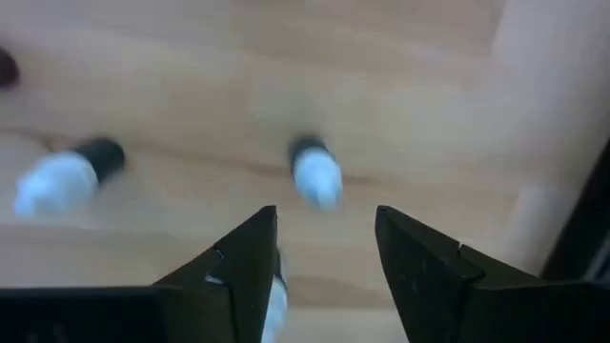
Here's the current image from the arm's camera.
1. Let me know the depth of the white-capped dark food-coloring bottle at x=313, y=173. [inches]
5
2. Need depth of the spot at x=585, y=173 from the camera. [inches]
7
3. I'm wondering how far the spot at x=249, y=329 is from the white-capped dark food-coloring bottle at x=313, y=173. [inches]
2
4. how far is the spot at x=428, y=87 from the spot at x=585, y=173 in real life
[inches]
4
